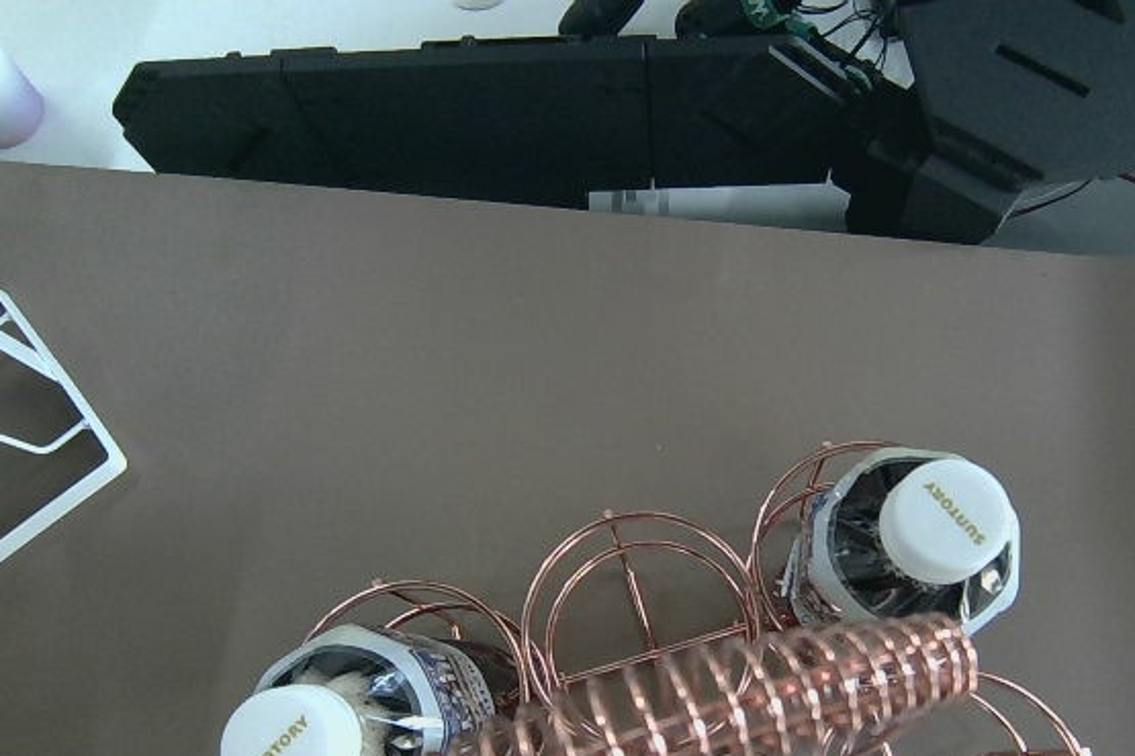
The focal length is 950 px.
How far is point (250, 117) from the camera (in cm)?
49.5
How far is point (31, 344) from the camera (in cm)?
48.0
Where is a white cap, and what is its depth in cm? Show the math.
Position in the image: (293, 740)
Opposite edges: (221, 747), (360, 747)
Size in pixels = 360 - 221 = 139 px
Real size ~ 3.3 cm
Distance = focal length * real size / size in pixels = 950 * 3.3 / 139 = 22.6 cm
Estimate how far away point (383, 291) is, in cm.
49.6
